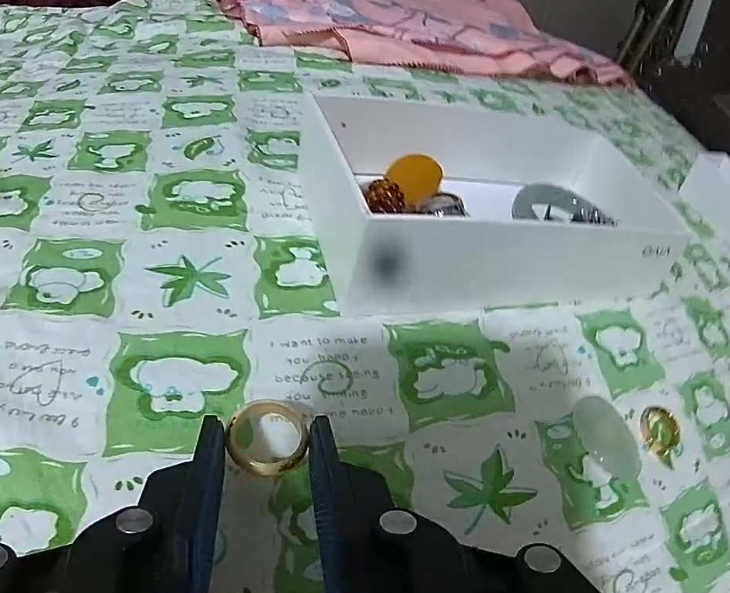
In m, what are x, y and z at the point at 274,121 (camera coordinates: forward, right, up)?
(0.269, -0.051, 0.105)

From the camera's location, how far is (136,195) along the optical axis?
0.20 m

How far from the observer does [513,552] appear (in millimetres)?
127

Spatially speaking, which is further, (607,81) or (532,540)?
(607,81)

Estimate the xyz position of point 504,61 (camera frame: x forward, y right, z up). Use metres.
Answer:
(0.436, 0.152, 0.237)

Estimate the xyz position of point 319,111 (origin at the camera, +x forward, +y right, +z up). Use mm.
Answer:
(192, -17, 78)

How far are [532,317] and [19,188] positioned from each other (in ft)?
0.81

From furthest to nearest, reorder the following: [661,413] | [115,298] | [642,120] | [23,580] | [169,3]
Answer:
[642,120]
[169,3]
[661,413]
[115,298]
[23,580]

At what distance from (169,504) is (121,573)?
0.79 inches

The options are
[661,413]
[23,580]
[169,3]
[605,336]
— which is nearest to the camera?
[23,580]

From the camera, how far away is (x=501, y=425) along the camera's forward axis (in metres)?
0.16

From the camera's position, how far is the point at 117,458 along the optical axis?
117 millimetres

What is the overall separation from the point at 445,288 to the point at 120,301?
0.12 m

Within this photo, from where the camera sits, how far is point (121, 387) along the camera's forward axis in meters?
0.13

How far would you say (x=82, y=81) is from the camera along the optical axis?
0.902 ft

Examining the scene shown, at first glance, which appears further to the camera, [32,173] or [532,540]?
[32,173]

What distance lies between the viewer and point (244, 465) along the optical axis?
0.13m

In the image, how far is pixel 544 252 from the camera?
180 millimetres

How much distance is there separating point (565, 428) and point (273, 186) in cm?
16.5

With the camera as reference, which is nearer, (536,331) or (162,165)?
(536,331)

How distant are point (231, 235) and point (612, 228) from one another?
16.1cm

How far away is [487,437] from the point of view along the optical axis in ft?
0.50
